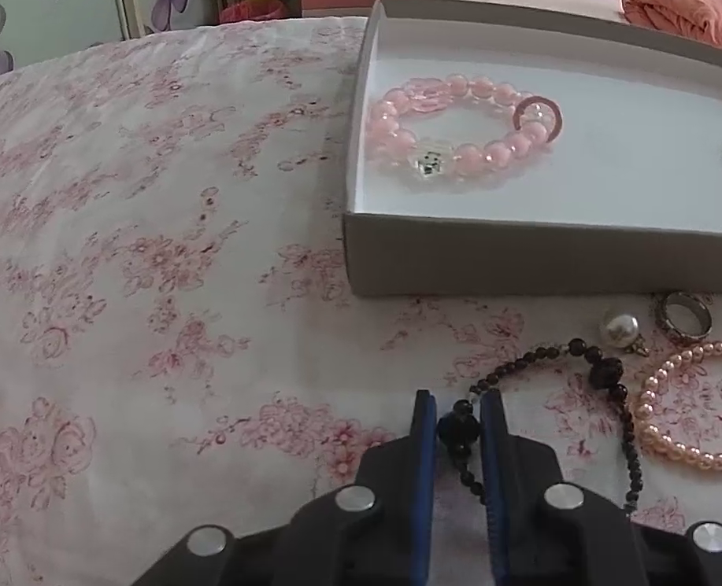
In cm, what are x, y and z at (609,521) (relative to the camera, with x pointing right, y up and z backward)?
(3.6, -3.6, -6.1)

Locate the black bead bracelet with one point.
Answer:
[586, 381]

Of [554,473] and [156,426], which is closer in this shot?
[554,473]

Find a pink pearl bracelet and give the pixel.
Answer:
(720, 404)

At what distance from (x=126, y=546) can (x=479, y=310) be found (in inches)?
5.14

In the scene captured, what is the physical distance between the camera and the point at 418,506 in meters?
0.075

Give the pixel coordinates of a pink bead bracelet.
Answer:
[460, 133]

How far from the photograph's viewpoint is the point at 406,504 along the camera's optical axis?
76mm

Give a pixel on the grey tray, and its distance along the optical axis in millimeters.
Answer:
[618,259], 135 millimeters

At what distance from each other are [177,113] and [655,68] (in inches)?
12.13

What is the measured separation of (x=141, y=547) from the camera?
109mm

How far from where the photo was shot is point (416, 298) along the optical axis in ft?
0.514

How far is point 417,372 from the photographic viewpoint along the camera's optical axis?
0.140 meters

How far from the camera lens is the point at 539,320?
14.8 centimetres

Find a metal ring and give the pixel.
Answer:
(685, 318)

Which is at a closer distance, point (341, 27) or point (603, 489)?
point (603, 489)

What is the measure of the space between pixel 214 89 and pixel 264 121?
0.058 meters

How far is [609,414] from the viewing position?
0.414 feet

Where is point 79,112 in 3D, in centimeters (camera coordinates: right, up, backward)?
(-18.8, 11.2, -25.9)

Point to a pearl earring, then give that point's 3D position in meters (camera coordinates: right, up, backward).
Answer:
(620, 329), at (0.080, -0.012, -0.135)

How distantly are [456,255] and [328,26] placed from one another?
0.851 ft

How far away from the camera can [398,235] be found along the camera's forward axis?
133mm
